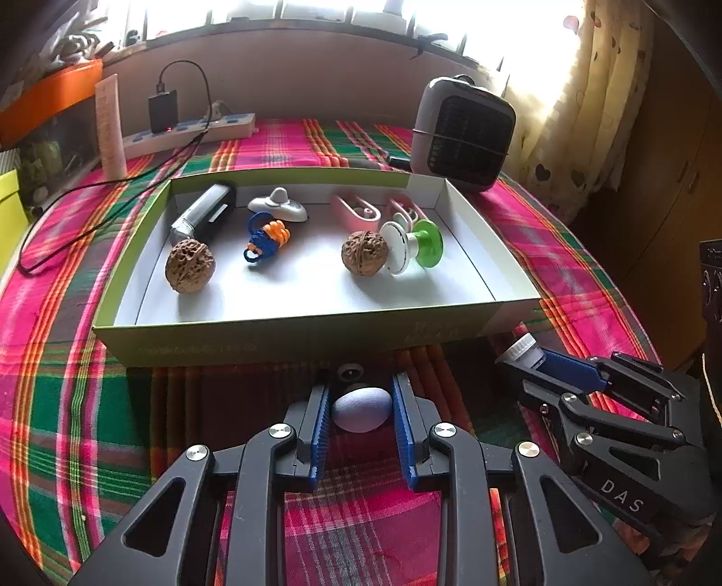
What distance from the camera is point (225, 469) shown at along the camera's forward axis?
63 mm

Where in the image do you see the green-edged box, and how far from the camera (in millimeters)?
(289, 336), 112 millimeters

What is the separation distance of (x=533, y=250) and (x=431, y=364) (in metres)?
0.206

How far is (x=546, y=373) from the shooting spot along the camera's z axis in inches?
5.28

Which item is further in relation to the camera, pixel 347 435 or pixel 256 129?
pixel 256 129

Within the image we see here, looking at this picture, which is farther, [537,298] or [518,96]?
[518,96]

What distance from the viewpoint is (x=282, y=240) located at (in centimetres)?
17.2

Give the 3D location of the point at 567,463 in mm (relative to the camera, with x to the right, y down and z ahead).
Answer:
(75, 57, 68)

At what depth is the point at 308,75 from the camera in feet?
1.287

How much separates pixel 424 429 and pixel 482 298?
0.431 feet

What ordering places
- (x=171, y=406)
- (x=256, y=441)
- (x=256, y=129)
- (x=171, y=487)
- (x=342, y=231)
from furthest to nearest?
(x=256, y=129) → (x=342, y=231) → (x=171, y=406) → (x=256, y=441) → (x=171, y=487)

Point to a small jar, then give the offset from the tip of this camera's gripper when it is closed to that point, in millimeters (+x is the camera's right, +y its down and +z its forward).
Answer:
(524, 350), offset (87, -11, -2)

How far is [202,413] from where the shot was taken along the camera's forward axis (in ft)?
0.349

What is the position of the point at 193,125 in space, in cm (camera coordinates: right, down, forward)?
(-25.3, -27.5, 29.9)

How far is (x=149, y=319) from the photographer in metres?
0.125

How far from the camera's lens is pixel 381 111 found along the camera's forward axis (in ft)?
1.601

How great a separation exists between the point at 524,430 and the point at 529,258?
17.5 centimetres

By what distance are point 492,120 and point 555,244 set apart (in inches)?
6.69

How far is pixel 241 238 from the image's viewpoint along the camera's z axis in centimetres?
18.0
